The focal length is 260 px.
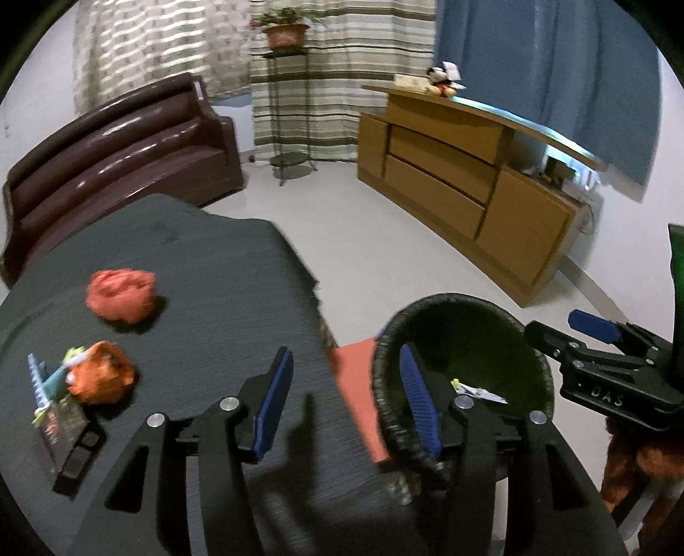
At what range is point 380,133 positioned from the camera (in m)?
1.255

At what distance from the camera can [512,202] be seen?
78.7cm

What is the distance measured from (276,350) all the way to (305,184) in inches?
65.75

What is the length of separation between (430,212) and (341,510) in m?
1.302

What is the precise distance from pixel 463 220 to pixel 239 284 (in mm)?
1079

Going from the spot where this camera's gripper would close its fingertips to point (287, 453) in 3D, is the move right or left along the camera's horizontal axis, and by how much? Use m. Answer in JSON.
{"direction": "left", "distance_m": 0.031}

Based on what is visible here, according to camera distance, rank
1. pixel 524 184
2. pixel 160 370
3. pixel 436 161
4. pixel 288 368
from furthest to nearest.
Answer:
pixel 436 161
pixel 524 184
pixel 160 370
pixel 288 368

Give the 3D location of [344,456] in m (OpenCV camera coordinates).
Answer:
(-0.001, 0.089, 0.119)

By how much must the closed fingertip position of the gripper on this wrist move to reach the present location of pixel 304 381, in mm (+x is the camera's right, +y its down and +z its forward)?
(-25, 21, 19)

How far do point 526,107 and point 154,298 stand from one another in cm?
156.6

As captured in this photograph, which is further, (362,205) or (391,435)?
(362,205)

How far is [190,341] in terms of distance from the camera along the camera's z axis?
0.542ft

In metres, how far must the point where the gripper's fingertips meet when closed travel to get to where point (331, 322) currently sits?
0.781

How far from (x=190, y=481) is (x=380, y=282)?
0.973 m

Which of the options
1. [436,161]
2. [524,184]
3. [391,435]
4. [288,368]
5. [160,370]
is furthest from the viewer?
[436,161]

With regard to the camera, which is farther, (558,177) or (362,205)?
(362,205)

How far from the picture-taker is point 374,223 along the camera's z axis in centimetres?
132.1

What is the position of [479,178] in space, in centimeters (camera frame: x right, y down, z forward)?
(52.3, -43.6, 88.0)

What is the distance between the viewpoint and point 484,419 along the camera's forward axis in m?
0.065

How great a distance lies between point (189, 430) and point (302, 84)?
1.991 meters

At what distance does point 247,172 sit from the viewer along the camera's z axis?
1.826 metres

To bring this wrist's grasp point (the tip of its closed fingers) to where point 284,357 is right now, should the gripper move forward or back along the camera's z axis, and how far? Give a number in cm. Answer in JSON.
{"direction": "back", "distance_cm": 2.3}

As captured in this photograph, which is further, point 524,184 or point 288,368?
point 524,184

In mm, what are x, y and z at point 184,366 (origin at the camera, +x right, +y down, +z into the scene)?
(-111, 54, 151)

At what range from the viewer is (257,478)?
10.7 centimetres

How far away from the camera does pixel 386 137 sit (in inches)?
48.86

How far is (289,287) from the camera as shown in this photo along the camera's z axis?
204 millimetres
